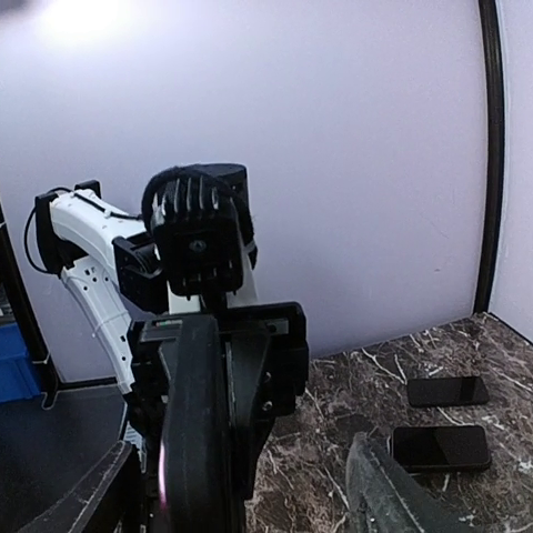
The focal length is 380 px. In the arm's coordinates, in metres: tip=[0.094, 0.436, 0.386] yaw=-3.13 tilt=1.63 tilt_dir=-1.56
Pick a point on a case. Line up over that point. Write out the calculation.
Case: pixel (192, 423)
Where the gripper would land: below the picture
Error right in the picture ≈ -0.011 m
Error up in the picture ≈ -0.006 m (measured in the arm's xy plane; from this camera angle, the point appears above the landing spot)
Picture right, in the arm's axes = (cos(yaw), sin(yaw)) = (cos(-3.13), sin(-3.13)) = (-1.000, -0.012)
Picture up, in the arm's axes = (-sin(yaw), cos(yaw)) = (0.012, -1.000)
Move = error right · picture right + error up · picture up = -0.011 · (-1.000, -0.012) + (-0.006) · (0.012, -1.000) = (0.011, 0.006) m
Target = tip + move = (0.094, 0.436) + (0.011, 0.006) = (0.105, 0.442) m
Distance to move = √(0.011² + 0.006²) = 0.013 m
Lined up to begin with (within 0.02 m)? 0.013 < 0.02, so yes
